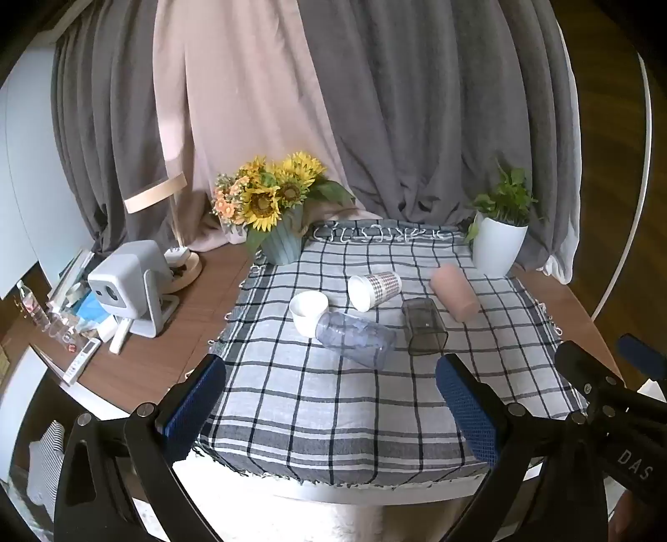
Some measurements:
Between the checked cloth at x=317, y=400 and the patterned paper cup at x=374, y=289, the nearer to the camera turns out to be the checked cloth.
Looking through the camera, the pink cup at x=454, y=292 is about 17.7 inches away.
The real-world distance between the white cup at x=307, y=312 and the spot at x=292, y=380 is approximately 5.0 inches.
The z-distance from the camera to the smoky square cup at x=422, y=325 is 15.9 inches.
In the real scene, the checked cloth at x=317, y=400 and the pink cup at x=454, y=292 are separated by 12.4 inches, point to point.
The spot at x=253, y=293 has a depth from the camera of 22.4 inches.
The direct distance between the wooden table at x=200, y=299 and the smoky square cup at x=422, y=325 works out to 19.8 inches.
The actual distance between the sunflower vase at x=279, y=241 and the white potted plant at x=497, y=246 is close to 20.6 inches.
